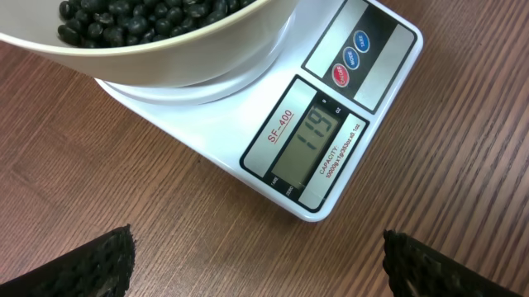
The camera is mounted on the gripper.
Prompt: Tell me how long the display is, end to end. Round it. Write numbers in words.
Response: five centimetres

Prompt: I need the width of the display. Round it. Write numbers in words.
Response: two centimetres

